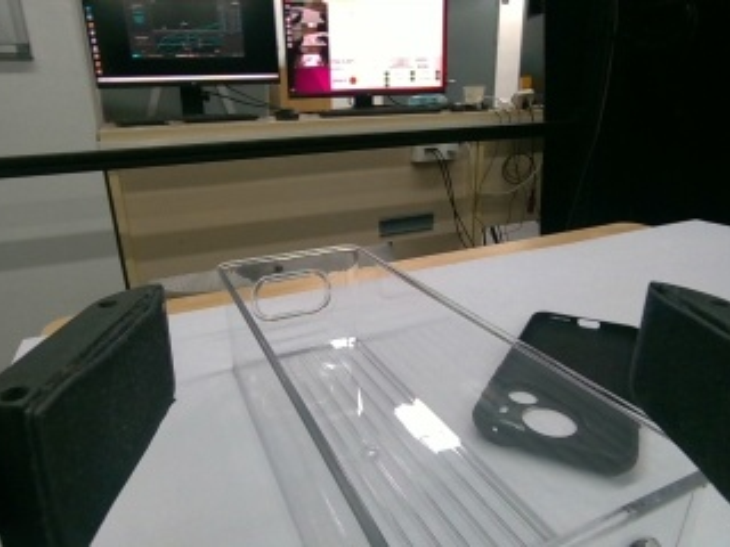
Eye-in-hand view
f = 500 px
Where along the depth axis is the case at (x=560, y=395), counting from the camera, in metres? Looks like 0.19 metres.
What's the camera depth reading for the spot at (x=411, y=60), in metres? It's roughly 1.84 metres from the lens.
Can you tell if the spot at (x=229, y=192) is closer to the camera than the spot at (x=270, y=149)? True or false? false
